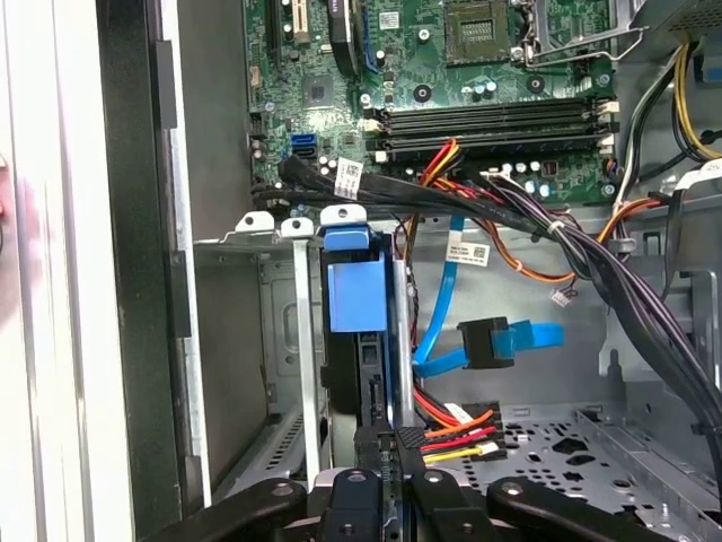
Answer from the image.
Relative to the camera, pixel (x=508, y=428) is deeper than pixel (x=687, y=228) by 0.084 m.
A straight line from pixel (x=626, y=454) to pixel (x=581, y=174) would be 0.174 m long.
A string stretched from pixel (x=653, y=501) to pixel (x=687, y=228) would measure 0.133 m.
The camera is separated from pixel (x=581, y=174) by 0.296 m.
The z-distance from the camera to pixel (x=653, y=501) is 0.205 m.
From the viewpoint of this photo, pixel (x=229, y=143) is 0.265 m away.
